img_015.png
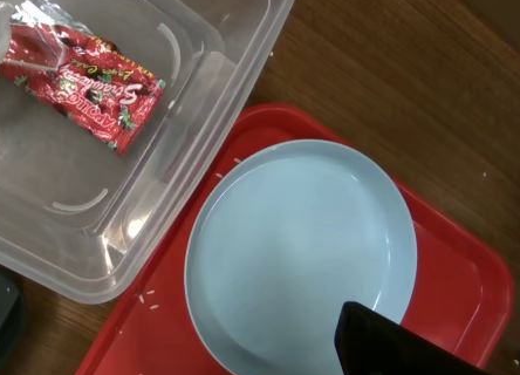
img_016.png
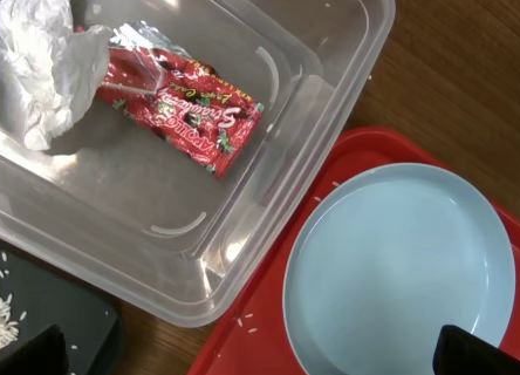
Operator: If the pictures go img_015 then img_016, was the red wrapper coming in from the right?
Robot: no
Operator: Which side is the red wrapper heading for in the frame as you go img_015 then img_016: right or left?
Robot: right
